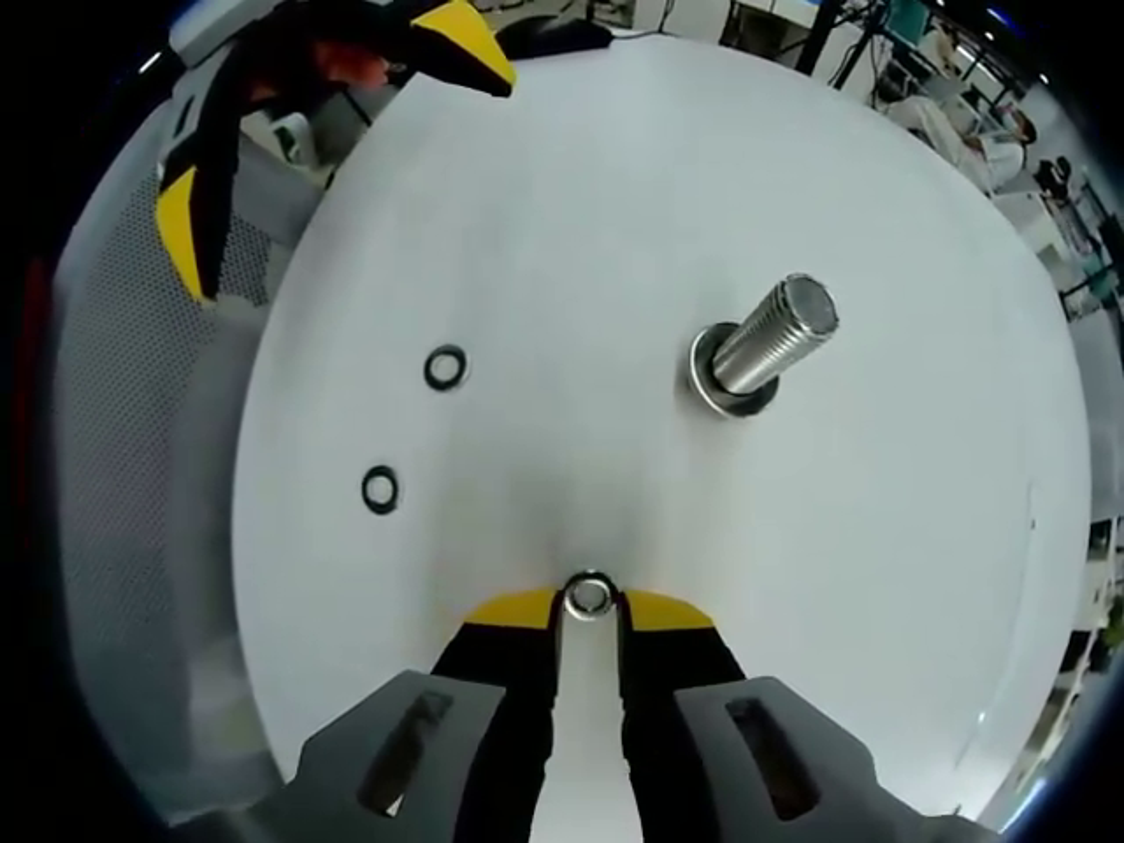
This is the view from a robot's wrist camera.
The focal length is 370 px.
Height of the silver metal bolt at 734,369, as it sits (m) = 0.07
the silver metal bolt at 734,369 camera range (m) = 0.11
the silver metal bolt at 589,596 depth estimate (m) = 0.12
